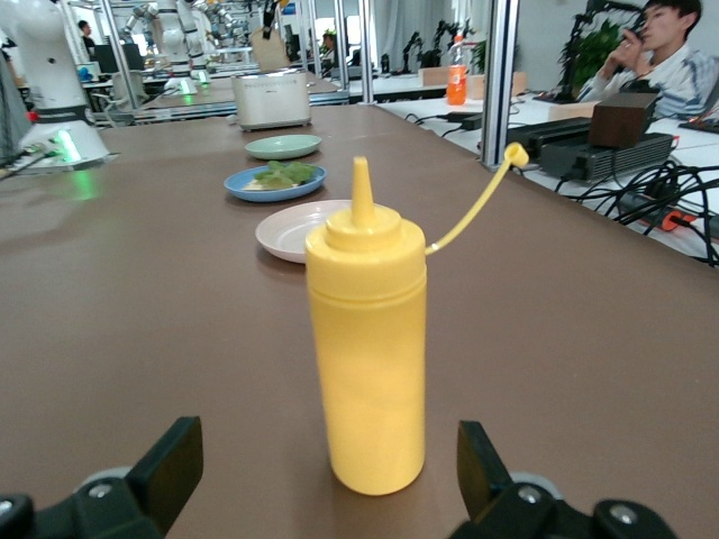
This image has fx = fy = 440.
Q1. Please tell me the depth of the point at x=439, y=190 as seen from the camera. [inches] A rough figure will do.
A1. 31

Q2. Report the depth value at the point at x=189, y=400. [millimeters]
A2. 353

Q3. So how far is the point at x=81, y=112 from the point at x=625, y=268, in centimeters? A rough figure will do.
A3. 131

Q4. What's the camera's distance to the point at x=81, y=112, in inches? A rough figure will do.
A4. 45

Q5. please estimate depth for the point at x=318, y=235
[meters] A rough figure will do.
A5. 0.21

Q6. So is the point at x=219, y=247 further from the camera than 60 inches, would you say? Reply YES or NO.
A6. NO

